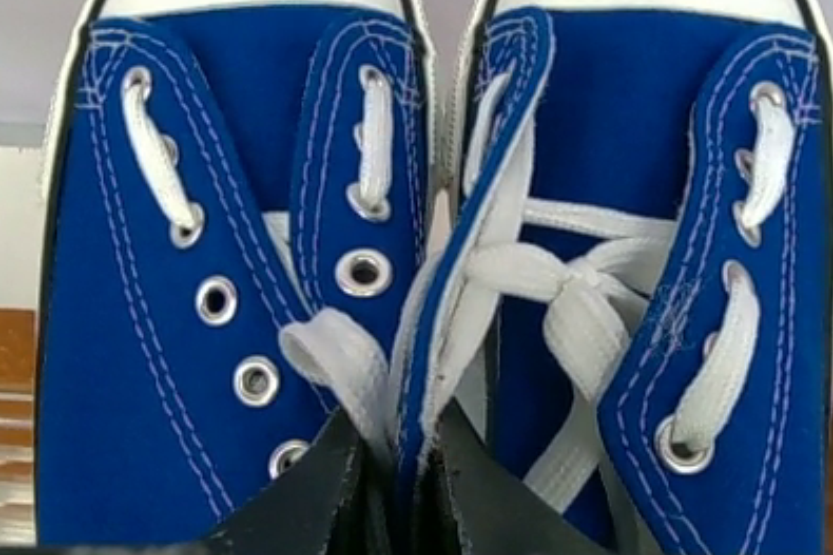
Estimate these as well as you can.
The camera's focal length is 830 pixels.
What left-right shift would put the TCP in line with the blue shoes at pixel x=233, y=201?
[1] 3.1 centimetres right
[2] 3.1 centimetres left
[2] 3.1 centimetres left

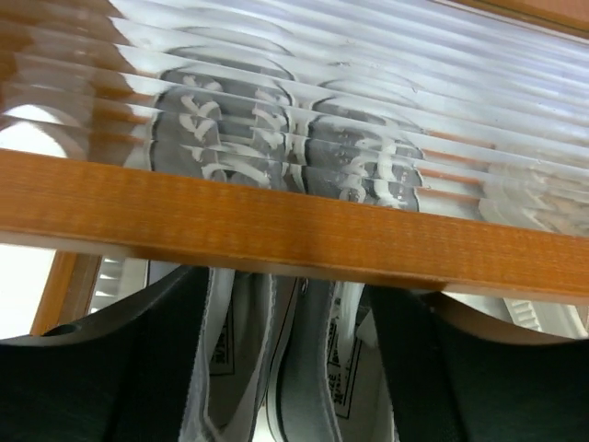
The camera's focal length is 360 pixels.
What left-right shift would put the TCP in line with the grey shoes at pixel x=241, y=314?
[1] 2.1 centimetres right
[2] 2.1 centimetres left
[2] 2.1 centimetres left

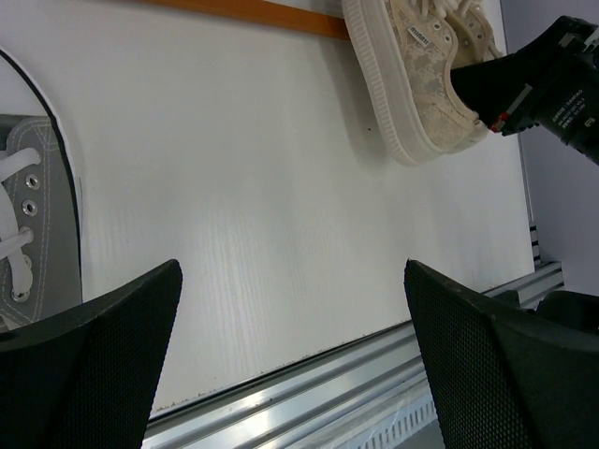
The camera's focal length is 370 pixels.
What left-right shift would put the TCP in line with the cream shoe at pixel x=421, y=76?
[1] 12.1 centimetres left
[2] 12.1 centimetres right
[2] 12.1 centimetres right

